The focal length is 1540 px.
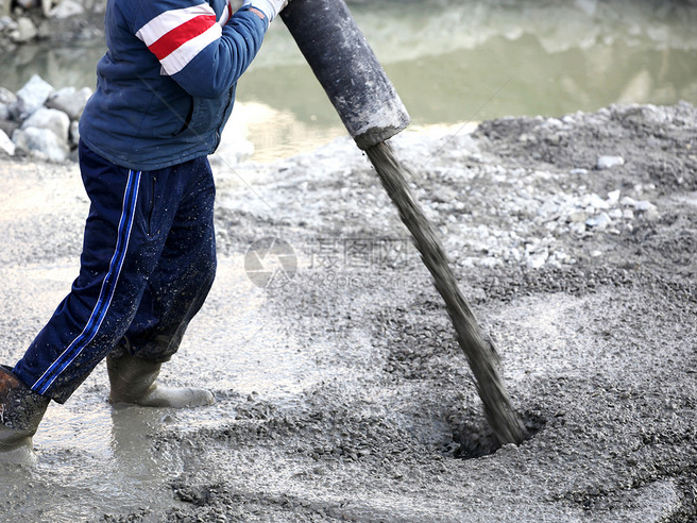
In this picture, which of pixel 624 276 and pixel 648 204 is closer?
pixel 624 276

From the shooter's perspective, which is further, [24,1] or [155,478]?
[24,1]

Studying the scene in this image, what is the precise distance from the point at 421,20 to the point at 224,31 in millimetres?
15202

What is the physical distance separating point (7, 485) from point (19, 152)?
606 cm

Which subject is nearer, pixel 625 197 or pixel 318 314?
pixel 318 314

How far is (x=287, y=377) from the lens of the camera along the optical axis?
596cm

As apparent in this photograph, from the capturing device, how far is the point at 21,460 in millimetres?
4719

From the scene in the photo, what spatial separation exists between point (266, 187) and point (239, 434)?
4.35 meters

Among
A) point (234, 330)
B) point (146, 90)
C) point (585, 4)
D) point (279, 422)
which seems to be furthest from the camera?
point (585, 4)

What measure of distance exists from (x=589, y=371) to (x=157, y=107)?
7.13 ft

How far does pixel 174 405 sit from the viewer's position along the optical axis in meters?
5.53

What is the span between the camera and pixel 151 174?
4379 mm

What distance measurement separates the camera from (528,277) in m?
7.30

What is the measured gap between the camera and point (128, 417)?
17.7ft

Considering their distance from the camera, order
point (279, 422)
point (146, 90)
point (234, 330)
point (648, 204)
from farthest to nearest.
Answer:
point (648, 204) → point (234, 330) → point (279, 422) → point (146, 90)

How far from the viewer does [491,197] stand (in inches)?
352

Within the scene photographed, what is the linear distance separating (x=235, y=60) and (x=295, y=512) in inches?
51.4

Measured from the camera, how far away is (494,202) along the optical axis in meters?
8.83

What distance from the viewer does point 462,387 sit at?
570 cm

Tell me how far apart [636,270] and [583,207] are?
1.44 meters

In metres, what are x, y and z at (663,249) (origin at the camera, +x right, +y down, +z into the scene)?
(1.59, -0.06, 7.80)

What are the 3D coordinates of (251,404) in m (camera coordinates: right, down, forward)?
(-0.35, 0.52, 5.58)

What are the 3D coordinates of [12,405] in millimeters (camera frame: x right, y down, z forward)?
(-997, 427, 4544)
